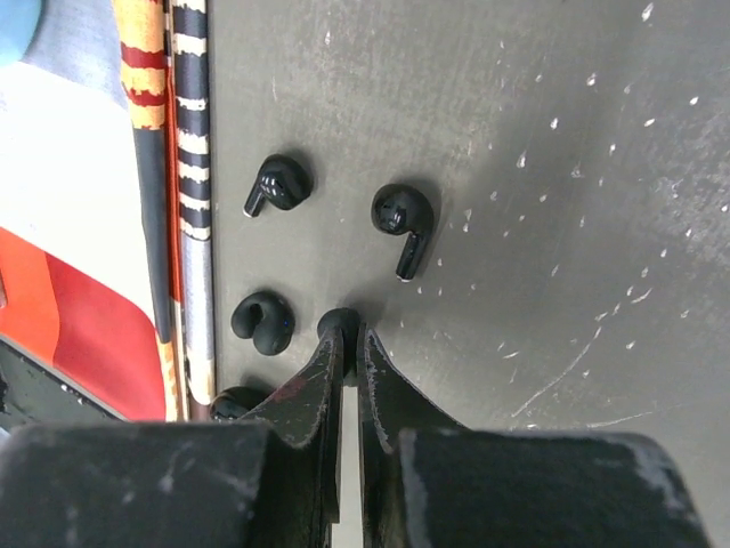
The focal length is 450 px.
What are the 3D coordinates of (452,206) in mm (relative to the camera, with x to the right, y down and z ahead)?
(25, -21, 129)

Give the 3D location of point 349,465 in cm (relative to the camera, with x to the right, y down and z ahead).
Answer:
(-0.3, 3.9, 9.3)

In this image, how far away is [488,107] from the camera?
114 mm

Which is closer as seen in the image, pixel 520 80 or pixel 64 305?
pixel 520 80

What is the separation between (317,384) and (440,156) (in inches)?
2.79

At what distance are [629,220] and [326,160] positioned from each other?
0.09 metres

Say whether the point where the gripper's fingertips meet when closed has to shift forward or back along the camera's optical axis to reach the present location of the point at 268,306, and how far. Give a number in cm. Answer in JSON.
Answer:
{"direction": "forward", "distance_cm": 2.4}

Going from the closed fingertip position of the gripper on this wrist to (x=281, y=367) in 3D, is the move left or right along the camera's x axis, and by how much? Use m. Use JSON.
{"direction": "left", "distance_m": 0.032}

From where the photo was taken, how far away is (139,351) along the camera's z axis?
9.02 inches

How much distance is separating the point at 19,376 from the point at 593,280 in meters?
0.39

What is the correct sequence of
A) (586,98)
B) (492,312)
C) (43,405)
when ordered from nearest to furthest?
(586,98)
(492,312)
(43,405)

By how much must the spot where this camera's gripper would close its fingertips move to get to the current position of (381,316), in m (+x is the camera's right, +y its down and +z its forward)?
(0.010, -0.006, 0.008)

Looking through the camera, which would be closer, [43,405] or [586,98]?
[586,98]

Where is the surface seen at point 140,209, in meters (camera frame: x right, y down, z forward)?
(-0.093, -0.028, 0.185)

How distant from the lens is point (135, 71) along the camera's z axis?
0.456ft

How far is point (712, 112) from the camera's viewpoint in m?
0.10

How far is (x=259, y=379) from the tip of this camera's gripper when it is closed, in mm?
75

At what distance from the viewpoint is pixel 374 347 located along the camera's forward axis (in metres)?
0.12

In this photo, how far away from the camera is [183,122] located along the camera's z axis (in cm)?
15.4

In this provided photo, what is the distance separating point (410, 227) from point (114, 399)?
0.724 ft

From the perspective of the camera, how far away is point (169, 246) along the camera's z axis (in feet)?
0.60

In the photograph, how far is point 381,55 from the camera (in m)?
0.12

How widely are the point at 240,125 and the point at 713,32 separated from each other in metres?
0.13

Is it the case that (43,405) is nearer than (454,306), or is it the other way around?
(454,306)

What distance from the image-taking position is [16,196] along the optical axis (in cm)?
22.7

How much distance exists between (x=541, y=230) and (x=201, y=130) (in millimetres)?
116

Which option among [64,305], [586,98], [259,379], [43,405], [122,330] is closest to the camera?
[586,98]
